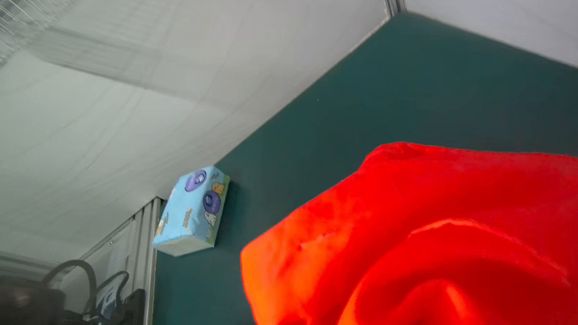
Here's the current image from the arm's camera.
(1) In this picture, how far from the camera is the light blue tissue pack in centimetres? Roughly is fine.
Solution: about 41 cm
(2) Edge to edge, how wide is the light blue tissue pack in centimetres? Roughly is fine.
Solution: about 11 cm
